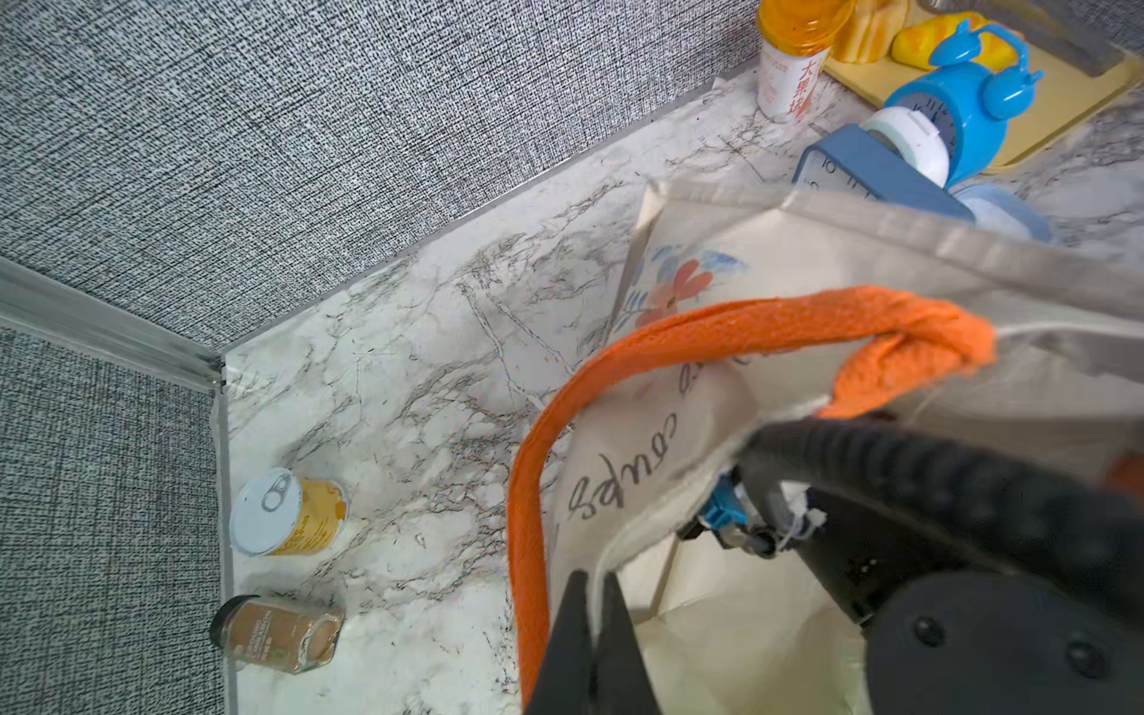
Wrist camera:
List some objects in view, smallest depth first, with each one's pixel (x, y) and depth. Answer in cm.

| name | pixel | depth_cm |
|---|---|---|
| blue alarm clock | [852, 159] | 33.4 |
| brown spice jar | [283, 635] | 34.9 |
| blue alarm clock | [971, 106] | 35.0 |
| yellow tin can | [279, 512] | 37.2 |
| yellow toy food | [914, 46] | 48.0 |

